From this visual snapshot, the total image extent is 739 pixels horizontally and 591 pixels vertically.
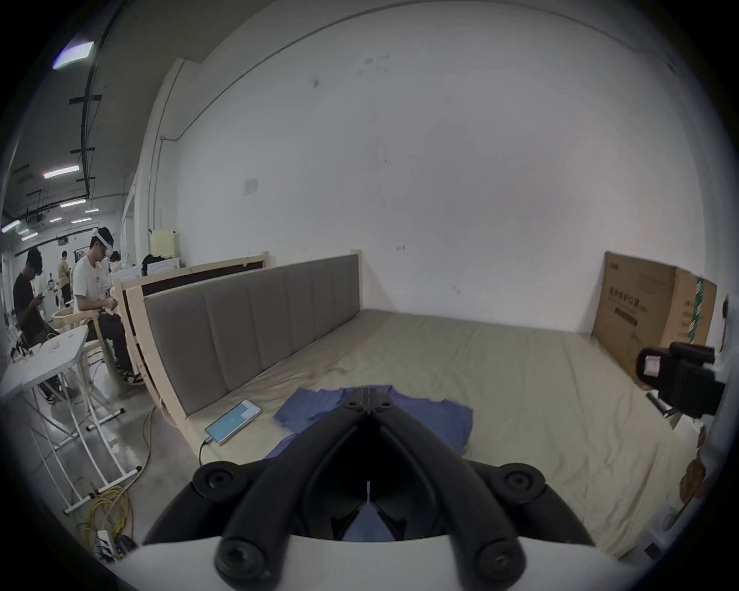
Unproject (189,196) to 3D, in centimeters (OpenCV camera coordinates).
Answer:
(-250.2, -138.7, 215.0)

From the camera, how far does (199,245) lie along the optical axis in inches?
86.41

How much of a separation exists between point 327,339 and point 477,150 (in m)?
1.261

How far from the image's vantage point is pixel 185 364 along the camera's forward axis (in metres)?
0.420

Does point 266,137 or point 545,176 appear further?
point 266,137

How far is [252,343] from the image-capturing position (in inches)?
25.44

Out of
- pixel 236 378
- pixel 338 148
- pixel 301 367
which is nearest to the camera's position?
pixel 236 378

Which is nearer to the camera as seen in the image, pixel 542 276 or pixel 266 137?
pixel 542 276

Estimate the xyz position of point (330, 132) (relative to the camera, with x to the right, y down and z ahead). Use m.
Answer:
(-0.270, -1.131, 1.223)

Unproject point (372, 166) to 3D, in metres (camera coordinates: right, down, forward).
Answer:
(0.012, -0.794, 1.188)

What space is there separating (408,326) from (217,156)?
105.97 inches

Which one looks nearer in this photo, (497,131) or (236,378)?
(236,378)

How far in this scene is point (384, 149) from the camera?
1.129 meters

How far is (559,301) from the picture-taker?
0.924 m

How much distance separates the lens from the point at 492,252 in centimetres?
104.3

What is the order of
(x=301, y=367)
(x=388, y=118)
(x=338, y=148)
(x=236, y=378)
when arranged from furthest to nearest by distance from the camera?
1. (x=338, y=148)
2. (x=388, y=118)
3. (x=301, y=367)
4. (x=236, y=378)

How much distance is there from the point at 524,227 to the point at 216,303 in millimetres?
1373

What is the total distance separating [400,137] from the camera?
3.521 feet

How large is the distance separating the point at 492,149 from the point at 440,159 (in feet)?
0.998

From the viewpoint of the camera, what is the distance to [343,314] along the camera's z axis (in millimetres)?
1177

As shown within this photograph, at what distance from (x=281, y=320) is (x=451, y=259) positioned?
36.06 inches

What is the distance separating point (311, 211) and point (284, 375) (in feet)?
3.764

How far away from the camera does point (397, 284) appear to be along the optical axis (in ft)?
4.305
